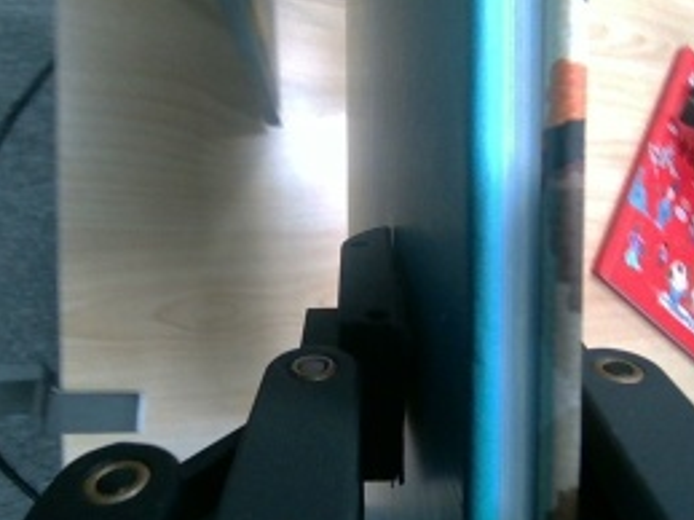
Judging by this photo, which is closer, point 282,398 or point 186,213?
point 282,398

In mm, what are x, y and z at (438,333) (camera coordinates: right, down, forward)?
(11, 9, 72)

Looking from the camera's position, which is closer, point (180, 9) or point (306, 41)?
point (180, 9)

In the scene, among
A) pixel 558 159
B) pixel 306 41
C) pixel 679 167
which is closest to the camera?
pixel 558 159

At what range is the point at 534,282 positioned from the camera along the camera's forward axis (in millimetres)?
59

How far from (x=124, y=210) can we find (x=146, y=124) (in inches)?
1.92

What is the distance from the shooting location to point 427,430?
0.248 ft

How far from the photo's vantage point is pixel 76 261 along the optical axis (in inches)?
12.09

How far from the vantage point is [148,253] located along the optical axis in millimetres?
323

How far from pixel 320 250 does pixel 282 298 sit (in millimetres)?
39

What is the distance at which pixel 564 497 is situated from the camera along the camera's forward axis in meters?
0.060

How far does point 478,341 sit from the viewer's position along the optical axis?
0.060m

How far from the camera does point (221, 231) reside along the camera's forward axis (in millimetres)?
341

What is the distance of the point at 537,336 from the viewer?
0.059m

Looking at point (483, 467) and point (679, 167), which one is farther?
point (679, 167)

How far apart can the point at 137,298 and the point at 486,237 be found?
291mm

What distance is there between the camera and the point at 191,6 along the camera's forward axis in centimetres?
33.7

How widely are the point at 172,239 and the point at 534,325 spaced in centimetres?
29.4

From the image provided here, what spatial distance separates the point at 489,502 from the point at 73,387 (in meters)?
0.293

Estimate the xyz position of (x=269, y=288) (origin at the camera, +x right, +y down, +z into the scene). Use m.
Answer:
(-0.046, 0.017, 0.352)

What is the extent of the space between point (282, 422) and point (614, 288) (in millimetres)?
471

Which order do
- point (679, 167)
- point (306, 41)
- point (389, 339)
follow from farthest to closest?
point (679, 167) → point (306, 41) → point (389, 339)

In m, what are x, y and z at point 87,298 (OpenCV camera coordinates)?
(-0.135, 0.020, 0.309)
